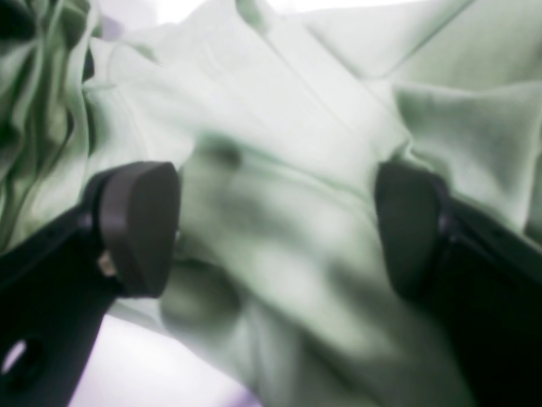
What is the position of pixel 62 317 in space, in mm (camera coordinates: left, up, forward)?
(42, -23, 66)

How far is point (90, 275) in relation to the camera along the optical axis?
73 mm

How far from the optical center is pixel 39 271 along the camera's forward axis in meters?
0.061

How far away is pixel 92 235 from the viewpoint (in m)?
0.071

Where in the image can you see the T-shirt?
(311,107)

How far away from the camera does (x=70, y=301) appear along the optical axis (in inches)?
2.68

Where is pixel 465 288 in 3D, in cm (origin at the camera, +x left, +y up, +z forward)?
(-4.1, -1.8, 6.7)

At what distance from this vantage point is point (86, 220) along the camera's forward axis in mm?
71

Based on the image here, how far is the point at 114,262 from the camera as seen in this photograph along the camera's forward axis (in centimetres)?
7.5

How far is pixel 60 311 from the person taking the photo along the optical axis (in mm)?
65

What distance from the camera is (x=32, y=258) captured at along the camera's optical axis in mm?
62
